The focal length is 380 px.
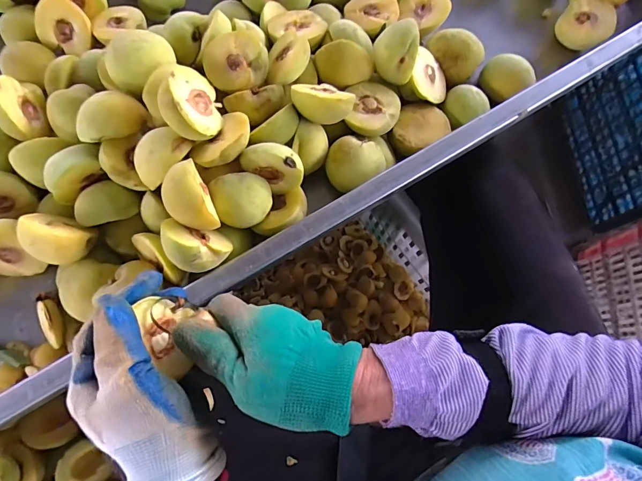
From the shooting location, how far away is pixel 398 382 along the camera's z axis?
0.227m

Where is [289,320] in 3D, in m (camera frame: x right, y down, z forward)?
(-0.021, 0.052, 0.252)

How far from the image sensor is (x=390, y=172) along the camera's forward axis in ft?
1.153

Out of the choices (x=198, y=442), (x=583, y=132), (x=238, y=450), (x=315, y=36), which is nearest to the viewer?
(x=198, y=442)

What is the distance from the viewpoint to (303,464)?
0.353 meters

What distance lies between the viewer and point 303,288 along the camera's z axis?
65.8cm

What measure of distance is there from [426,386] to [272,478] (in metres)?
0.199

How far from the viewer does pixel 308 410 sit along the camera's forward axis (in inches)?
8.76

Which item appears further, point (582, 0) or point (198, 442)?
point (582, 0)

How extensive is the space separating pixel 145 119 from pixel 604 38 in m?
0.485

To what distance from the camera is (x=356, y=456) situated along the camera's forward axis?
0.364 metres

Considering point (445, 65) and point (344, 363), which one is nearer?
point (344, 363)

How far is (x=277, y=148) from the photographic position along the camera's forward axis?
1.051 feet

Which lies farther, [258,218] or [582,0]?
[582,0]

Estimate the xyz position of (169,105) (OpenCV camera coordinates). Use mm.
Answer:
(-117, -104, 295)

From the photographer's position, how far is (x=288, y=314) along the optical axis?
0.843 feet

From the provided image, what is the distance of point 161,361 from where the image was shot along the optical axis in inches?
9.68

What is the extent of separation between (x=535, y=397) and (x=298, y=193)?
23.7 centimetres

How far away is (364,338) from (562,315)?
1.017ft

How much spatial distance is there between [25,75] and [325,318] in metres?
0.510

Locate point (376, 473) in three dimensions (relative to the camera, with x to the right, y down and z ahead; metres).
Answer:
(0.053, 0.222, 0.363)

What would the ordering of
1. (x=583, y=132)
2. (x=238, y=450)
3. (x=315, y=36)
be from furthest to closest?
(x=583, y=132)
(x=315, y=36)
(x=238, y=450)

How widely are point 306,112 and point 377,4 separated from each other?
0.626ft
